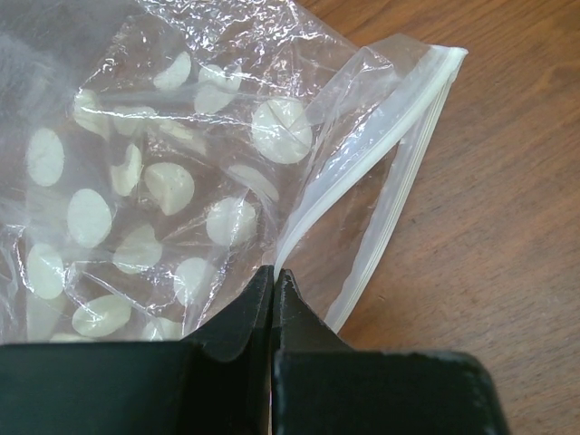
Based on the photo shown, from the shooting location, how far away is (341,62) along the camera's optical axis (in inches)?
8.33

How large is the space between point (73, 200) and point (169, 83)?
0.313ft

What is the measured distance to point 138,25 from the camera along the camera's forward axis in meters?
0.239

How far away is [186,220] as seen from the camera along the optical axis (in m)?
0.211

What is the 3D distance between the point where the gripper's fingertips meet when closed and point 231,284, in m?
0.064

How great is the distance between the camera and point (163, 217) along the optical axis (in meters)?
0.213

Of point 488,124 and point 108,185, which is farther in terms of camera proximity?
point 108,185

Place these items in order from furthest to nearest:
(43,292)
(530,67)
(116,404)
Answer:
(43,292) > (530,67) > (116,404)

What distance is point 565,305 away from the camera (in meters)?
0.170

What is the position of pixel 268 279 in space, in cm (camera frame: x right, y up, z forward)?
(-1.0, -2.1, 12.8)

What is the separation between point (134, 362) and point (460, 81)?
8.56 inches

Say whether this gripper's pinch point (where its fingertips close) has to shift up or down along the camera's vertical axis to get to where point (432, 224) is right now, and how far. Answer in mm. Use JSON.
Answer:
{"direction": "up", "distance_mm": 22}

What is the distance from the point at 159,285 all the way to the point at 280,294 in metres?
0.120

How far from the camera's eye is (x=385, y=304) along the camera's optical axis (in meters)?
0.190

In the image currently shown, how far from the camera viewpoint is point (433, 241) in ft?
0.619

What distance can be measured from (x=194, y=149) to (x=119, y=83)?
75 millimetres

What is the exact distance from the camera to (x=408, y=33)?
8.21 inches

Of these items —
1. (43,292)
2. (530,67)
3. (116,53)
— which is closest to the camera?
(530,67)

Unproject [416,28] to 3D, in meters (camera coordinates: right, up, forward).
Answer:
(0.072, 0.114, 0.208)

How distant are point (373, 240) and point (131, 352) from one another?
17.4 centimetres

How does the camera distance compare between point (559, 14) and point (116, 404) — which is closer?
point (116, 404)

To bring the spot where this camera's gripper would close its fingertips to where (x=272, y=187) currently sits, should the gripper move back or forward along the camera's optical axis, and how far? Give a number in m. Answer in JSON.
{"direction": "forward", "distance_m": 0.056}

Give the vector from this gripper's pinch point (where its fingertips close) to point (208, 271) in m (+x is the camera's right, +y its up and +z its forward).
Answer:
(-0.043, -0.005, 0.058)

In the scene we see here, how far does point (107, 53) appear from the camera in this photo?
23.9 centimetres

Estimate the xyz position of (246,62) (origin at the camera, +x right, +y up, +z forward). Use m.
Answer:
(-0.031, 0.099, 0.221)

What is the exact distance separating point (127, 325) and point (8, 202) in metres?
0.116

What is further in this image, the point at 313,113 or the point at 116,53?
the point at 116,53
